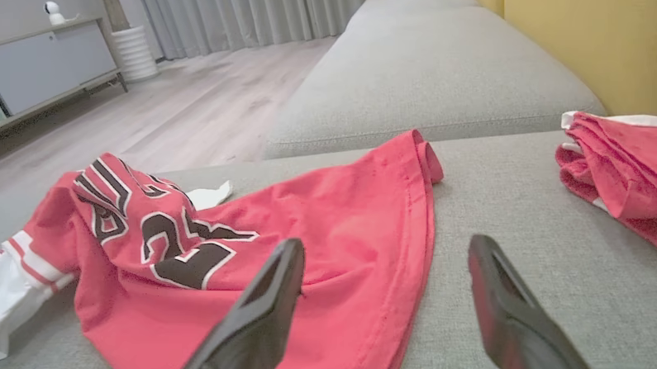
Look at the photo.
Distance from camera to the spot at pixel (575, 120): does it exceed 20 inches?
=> No
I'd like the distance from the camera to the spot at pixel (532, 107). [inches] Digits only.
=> 22
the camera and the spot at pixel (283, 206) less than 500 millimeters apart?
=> Yes
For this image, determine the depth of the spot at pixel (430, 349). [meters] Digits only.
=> 0.20
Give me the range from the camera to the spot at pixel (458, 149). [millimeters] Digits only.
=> 418
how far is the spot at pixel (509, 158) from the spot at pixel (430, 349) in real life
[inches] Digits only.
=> 9
